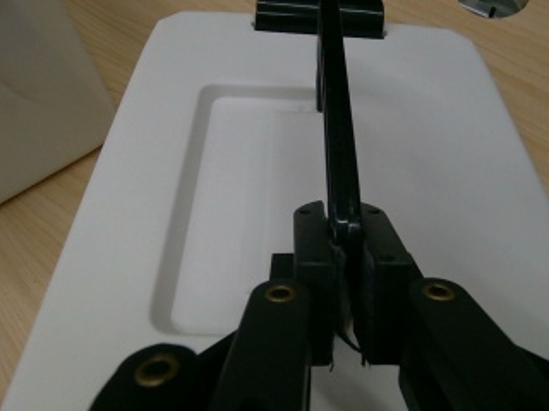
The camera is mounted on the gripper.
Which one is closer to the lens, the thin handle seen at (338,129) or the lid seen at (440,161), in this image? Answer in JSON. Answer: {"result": "thin handle"}
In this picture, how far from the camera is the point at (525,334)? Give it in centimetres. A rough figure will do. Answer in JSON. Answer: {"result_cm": 13}
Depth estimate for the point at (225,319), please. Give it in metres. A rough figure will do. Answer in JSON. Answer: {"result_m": 0.14}
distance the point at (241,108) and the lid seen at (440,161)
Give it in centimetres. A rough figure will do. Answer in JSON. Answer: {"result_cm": 11}
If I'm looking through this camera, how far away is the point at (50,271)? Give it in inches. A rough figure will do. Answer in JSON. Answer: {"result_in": 9}
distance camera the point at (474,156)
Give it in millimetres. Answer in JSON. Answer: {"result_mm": 183}
